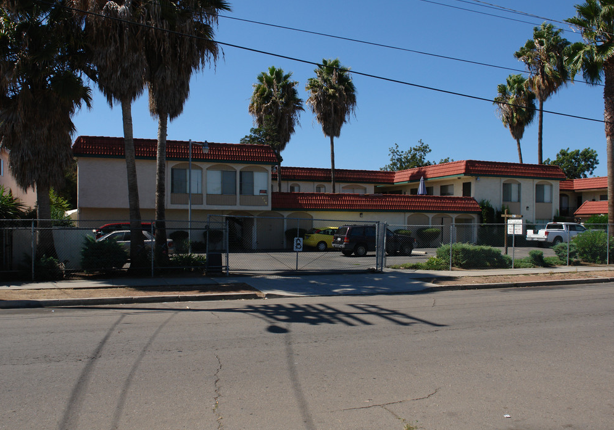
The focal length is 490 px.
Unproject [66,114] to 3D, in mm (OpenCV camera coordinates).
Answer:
(-7393, -3099, 15014)

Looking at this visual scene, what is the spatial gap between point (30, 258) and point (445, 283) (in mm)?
12709

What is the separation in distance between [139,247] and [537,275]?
14094mm

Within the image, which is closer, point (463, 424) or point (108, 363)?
point (463, 424)

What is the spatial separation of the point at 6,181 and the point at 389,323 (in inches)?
1340

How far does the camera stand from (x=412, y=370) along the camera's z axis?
6146 millimetres

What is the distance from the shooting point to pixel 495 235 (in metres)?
35.4

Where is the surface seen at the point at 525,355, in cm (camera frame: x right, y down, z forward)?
(309, 199, 687)

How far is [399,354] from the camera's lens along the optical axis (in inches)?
271

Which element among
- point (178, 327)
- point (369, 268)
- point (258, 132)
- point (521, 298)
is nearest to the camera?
point (178, 327)

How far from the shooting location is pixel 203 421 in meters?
4.51

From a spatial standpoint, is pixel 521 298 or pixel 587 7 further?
pixel 587 7

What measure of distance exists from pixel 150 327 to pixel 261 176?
22.9m

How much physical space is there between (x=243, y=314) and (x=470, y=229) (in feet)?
102

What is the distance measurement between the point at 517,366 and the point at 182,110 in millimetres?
13611

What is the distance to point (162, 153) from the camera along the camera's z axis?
1660 cm

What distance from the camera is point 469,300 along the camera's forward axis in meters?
12.4

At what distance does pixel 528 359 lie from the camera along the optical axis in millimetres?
6683

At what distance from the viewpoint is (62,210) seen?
3062 cm

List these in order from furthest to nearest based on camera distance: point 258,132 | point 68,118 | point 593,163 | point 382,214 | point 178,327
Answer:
point 593,163, point 258,132, point 382,214, point 68,118, point 178,327

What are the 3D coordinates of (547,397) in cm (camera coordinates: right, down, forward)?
(260, 197, 524)

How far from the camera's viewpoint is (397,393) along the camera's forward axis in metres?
5.31
